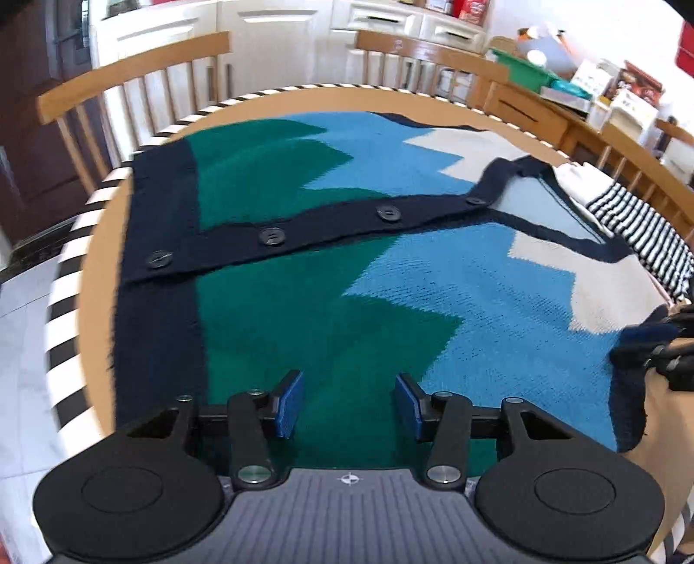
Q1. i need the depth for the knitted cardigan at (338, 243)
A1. I'd say 23.3 cm.

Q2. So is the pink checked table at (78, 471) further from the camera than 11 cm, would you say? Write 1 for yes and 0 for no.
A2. I can't tell, because I don't see any pink checked table.

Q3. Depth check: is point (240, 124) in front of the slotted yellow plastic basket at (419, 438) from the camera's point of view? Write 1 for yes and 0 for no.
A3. There isn't a slotted yellow plastic basket in this view.

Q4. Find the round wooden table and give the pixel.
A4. (104, 304)

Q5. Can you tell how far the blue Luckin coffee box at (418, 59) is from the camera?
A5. I don't see any blue Luckin coffee box in this image.

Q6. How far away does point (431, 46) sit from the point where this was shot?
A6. About 69.0 cm.

